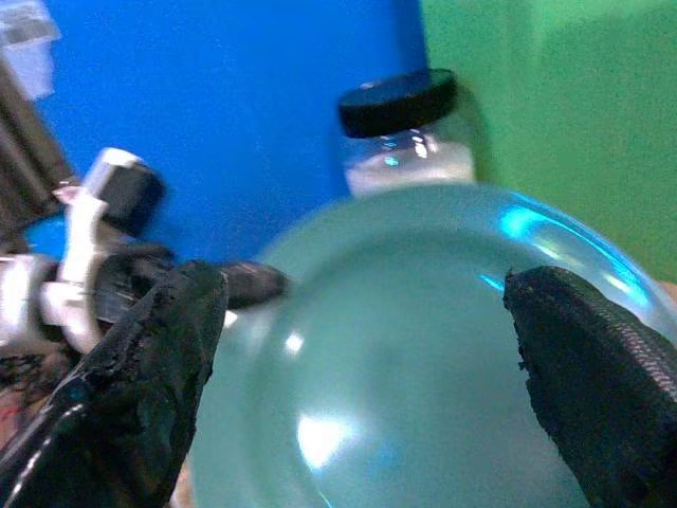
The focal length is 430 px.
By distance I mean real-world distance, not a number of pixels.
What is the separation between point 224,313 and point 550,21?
0.927ft

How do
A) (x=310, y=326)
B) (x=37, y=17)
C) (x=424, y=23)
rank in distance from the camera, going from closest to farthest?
1. (x=310, y=326)
2. (x=37, y=17)
3. (x=424, y=23)

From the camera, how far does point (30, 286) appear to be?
0.244 m

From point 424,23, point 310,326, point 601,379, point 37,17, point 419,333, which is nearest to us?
point 601,379

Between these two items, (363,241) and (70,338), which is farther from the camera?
(70,338)

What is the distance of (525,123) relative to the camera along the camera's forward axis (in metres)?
0.317

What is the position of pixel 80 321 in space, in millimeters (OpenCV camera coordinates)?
(-137, 38, 227)

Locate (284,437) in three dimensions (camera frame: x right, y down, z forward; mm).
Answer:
(-26, 88, 200)

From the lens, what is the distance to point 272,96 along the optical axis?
362 millimetres

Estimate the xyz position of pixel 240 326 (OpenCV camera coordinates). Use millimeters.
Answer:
(-48, 38, 208)

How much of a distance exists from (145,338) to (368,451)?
0.477 ft

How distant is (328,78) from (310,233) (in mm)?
217

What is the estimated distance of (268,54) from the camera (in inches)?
13.89

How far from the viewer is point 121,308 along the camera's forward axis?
0.737 ft

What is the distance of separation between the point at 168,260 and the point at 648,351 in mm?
232

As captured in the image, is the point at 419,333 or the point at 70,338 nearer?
the point at 419,333

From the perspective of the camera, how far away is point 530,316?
8.9 centimetres

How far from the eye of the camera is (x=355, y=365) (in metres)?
0.204

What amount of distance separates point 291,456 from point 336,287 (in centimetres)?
8.2

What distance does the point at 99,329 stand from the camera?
0.228m

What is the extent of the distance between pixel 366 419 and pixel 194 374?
0.429 ft

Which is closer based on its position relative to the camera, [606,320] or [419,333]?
[606,320]

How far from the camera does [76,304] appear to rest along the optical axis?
228 millimetres
